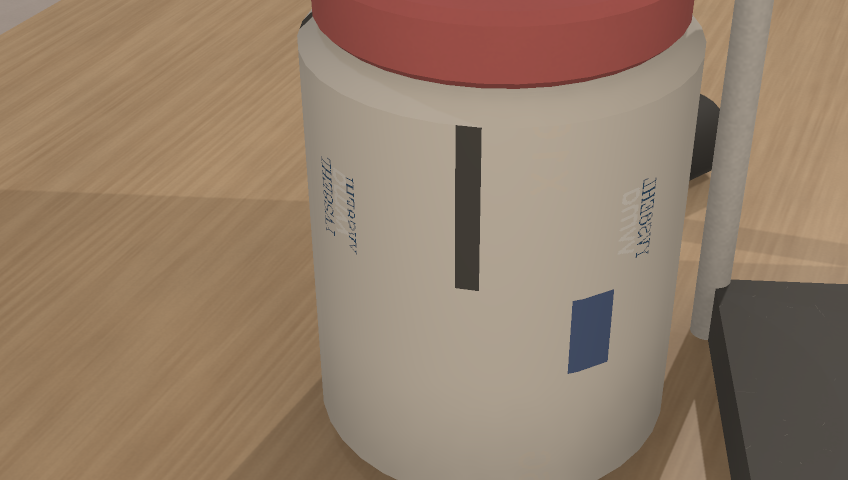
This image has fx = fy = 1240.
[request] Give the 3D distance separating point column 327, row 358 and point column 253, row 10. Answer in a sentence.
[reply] Taking depth into account, point column 327, row 358 and point column 253, row 10 are 26.7cm apart.
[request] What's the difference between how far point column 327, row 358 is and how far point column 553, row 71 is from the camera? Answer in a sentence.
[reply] Point column 327, row 358 is more remote from the camera than point column 553, row 71 by 6.4cm.
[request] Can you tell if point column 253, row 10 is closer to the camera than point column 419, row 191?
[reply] no
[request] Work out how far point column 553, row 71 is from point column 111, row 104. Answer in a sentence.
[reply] Taking depth into account, point column 553, row 71 and point column 111, row 104 are 26.4cm apart.
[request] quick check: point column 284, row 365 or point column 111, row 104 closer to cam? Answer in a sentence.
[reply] Of point column 111, row 104 and point column 284, row 365, the one nearer the lens is point column 284, row 365.
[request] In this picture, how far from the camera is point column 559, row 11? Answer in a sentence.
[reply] Seen from the camera, point column 559, row 11 lies at a depth of 21.5cm.
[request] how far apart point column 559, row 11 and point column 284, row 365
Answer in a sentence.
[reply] The actual distance between point column 559, row 11 and point column 284, row 365 is close to 14.2cm.
